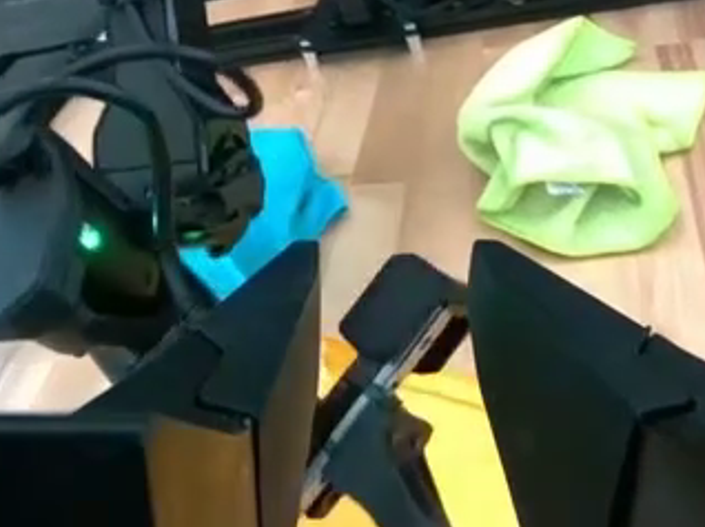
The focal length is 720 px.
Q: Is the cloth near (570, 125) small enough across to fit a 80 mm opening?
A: No.
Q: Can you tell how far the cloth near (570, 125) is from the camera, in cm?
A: 47.9 cm.
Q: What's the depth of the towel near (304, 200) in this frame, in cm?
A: 52.8 cm, roughly.
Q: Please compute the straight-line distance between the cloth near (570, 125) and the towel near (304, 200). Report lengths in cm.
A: Roughly 19.3 cm.
